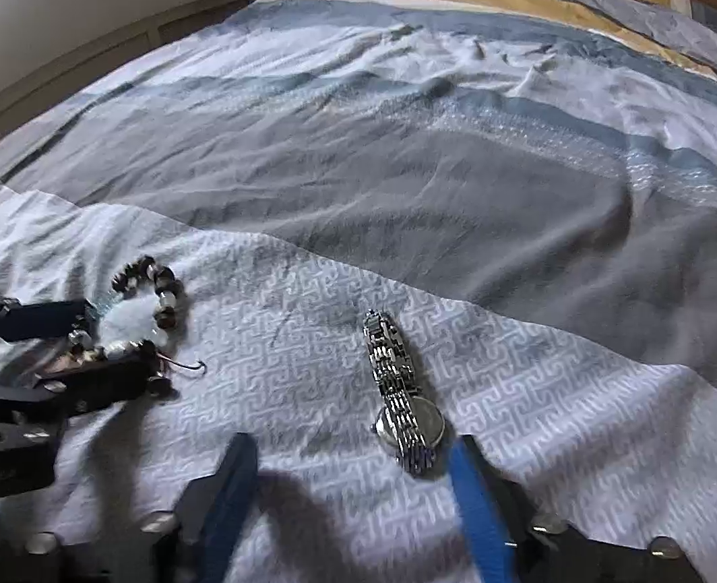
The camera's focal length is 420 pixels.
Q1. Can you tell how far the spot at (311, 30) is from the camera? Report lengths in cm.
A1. About 64.5 centimeters from the camera.

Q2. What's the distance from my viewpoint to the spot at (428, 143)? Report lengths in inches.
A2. Around 10.1 inches.

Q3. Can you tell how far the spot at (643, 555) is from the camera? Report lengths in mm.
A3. The spot at (643, 555) sits about 57 millimeters away.

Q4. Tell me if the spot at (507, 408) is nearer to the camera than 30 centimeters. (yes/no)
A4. Yes

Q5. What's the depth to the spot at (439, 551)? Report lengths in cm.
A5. The camera is 9.8 centimeters from the spot at (439, 551).

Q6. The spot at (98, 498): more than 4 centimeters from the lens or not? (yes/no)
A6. Yes

